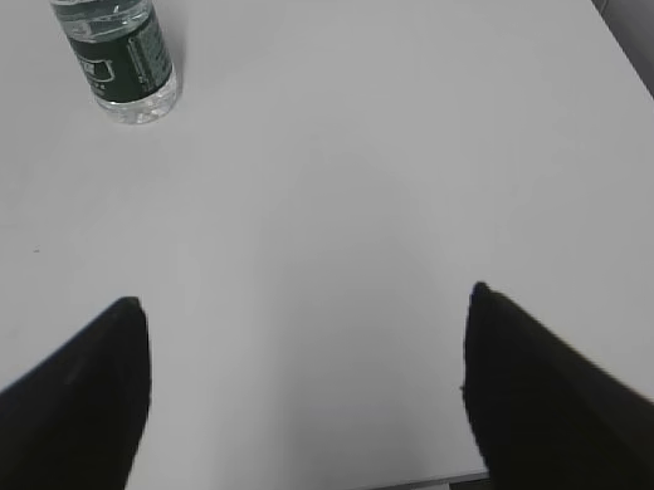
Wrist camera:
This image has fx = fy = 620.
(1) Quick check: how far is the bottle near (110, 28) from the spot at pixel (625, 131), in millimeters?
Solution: Around 348 mm
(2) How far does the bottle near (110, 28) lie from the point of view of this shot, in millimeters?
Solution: Around 366 mm
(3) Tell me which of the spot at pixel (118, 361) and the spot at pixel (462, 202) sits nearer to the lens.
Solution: The spot at pixel (118, 361)
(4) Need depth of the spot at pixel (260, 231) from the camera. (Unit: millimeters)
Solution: Around 392 mm
